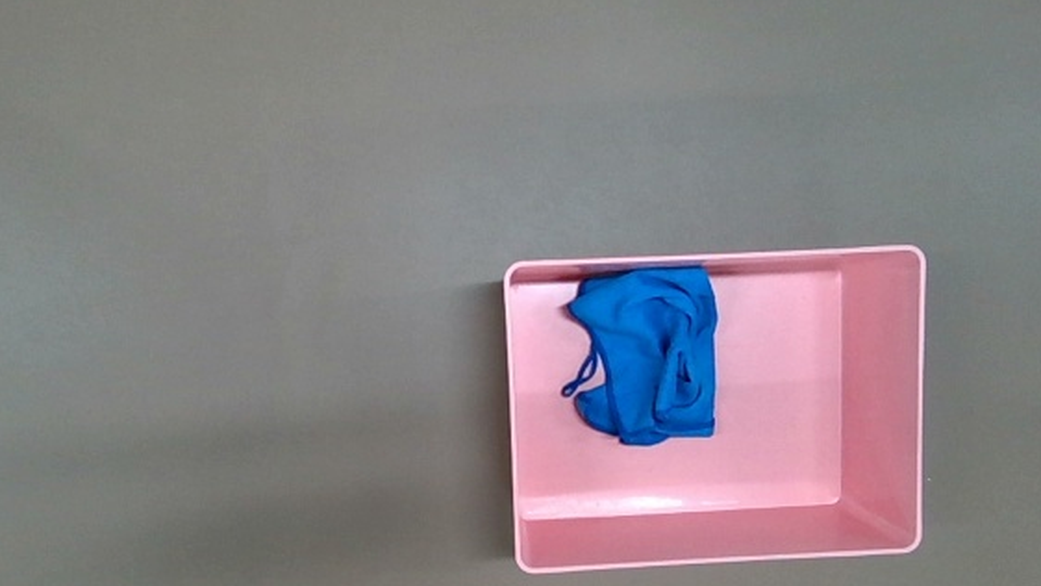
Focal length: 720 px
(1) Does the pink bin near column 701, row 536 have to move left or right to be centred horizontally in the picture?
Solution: Left.
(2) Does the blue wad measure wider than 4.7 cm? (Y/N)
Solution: Y.
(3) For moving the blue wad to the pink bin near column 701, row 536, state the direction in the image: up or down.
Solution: Down.
